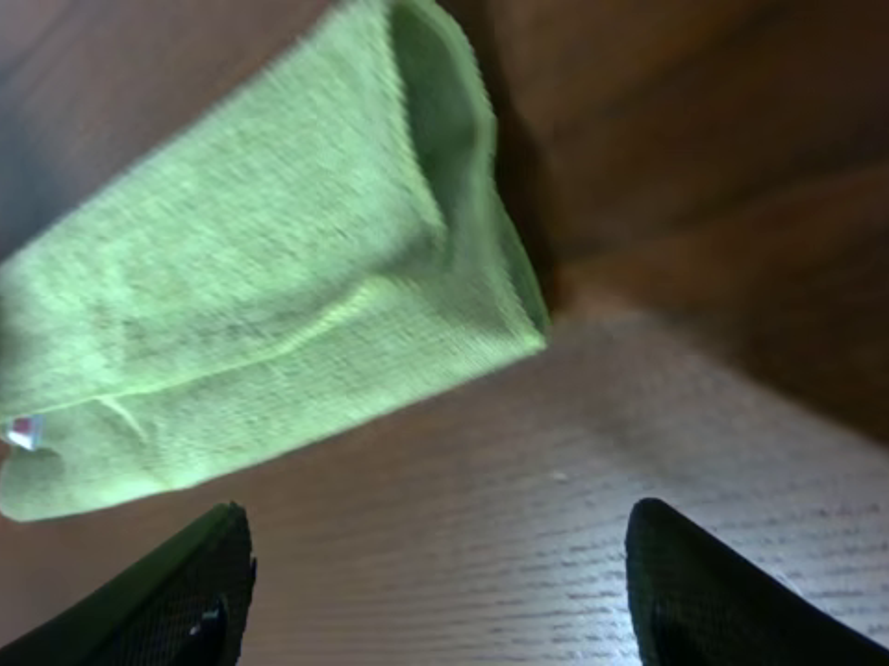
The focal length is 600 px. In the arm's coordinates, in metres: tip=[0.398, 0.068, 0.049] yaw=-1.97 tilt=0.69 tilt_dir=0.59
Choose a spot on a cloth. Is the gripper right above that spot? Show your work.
Cloth: at (284, 283)
Where the gripper would land: (570, 463)
Offset right in the image: about -0.076 m
Offset up in the image: about 0.042 m
Image right, in the arm's axes = (cos(yaw), sin(yaw)) = (cos(-1.97), sin(-1.97)) = (-0.389, -0.921)
Image up, in the arm's axes = (-sin(yaw), cos(yaw)) = (0.921, -0.389)
Move = offset right * image right + offset up * image up = -0.076 * (-0.389, -0.921) + 0.042 * (0.921, -0.389) = (0.068, 0.054) m
New position = tip + move = (0.398, 0.068) + (0.068, 0.054) = (0.466, 0.122) m
Length of the move = sqrt(0.068^2 + 0.054^2) = 0.087 m
Lined up (within 0.02 m)? 0.087 >= 0.02, so no
